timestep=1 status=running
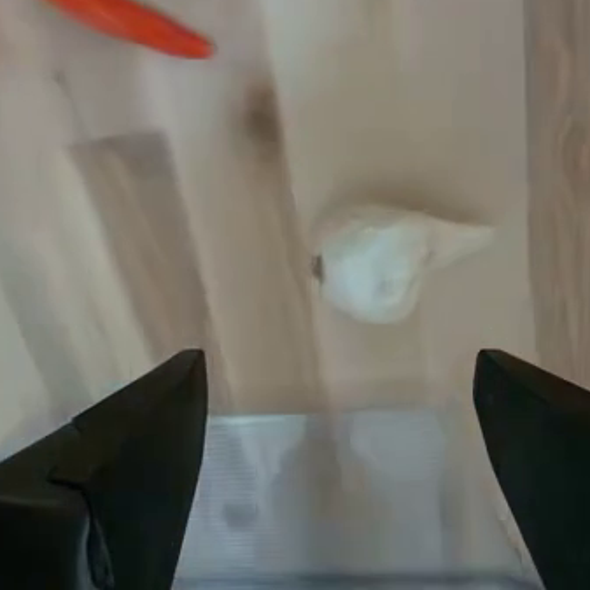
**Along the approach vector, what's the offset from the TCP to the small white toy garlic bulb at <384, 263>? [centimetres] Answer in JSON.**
{"estimate_cm": 8.4}

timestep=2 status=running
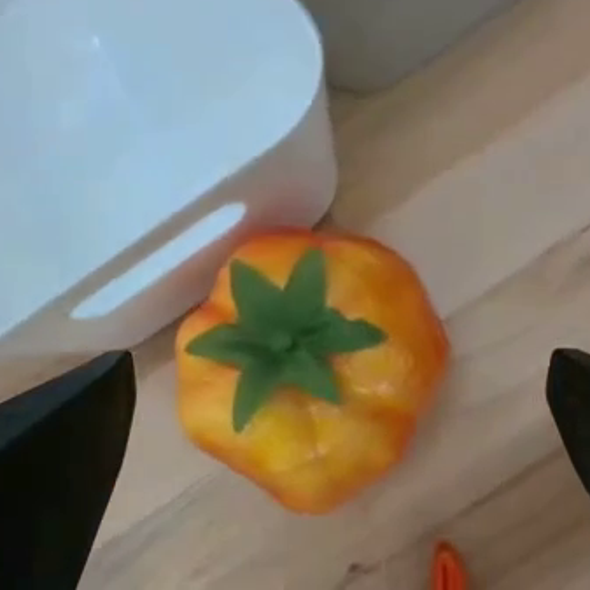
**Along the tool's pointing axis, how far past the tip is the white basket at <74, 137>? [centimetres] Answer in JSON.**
{"estimate_cm": 15.5}

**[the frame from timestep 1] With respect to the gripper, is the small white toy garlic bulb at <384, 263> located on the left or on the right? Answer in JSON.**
{"estimate": "right"}

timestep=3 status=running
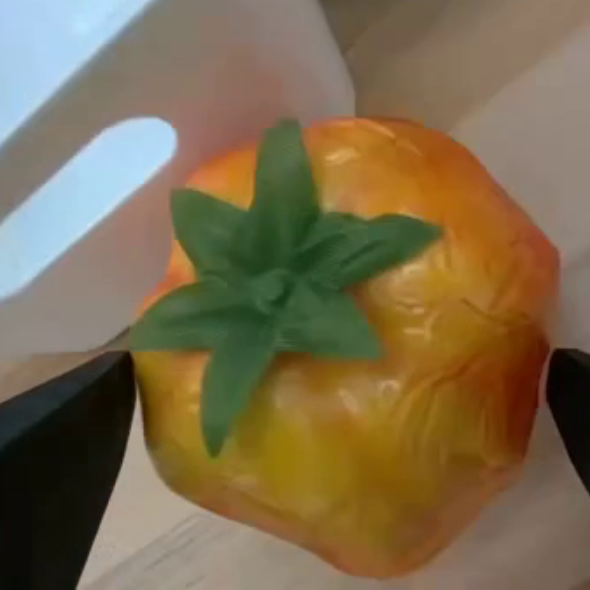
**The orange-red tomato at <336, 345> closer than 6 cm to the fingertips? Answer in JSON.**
{"estimate": true}

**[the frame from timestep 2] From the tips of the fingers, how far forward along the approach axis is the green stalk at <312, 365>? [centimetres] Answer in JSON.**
{"estimate_cm": 2.8}

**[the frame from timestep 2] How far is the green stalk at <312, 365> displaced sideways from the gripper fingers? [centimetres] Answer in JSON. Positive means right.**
{"right_cm": -0.4}

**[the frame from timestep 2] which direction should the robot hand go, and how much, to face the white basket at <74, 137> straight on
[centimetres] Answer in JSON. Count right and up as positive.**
{"right_cm": -10.4, "up_cm": 3.0}

